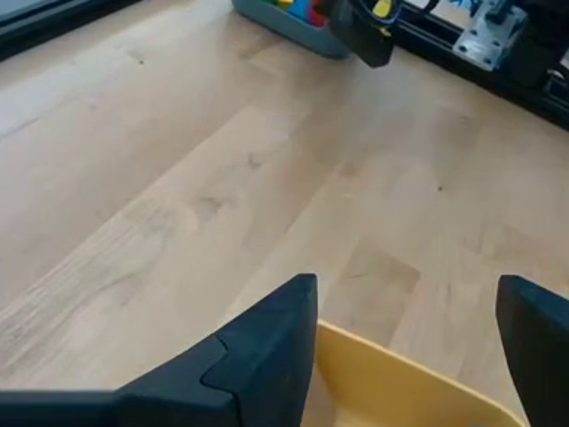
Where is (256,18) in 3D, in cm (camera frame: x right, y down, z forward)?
(-2.6, -19.5, 49.1)

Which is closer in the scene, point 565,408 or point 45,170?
point 565,408

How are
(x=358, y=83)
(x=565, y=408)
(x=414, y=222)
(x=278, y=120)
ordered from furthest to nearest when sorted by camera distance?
(x=358, y=83), (x=278, y=120), (x=414, y=222), (x=565, y=408)

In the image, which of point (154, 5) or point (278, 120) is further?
point (154, 5)

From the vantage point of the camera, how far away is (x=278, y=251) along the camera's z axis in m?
0.32

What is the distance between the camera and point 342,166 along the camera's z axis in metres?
0.38

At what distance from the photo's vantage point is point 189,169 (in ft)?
1.16

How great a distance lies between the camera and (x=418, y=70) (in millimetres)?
502

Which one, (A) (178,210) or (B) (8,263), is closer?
(B) (8,263)

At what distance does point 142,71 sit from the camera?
0.42 m

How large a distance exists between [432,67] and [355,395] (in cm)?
39.4

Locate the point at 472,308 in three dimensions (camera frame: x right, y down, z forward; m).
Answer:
(0.128, 0.065, 0.311)

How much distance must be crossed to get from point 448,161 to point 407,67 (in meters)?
0.14

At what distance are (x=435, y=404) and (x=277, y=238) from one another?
0.15 metres

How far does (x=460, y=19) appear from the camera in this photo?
0.58 m

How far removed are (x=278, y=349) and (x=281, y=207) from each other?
0.27 metres

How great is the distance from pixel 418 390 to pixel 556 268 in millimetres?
200

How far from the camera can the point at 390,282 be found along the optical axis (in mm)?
315

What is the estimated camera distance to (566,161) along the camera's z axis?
443mm

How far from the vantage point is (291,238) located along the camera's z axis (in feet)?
1.07

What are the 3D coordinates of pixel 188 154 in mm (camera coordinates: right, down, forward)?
(-68, -43, 364)

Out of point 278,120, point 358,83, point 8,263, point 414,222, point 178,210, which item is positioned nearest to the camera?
point 8,263

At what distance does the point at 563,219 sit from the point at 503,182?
0.202 ft
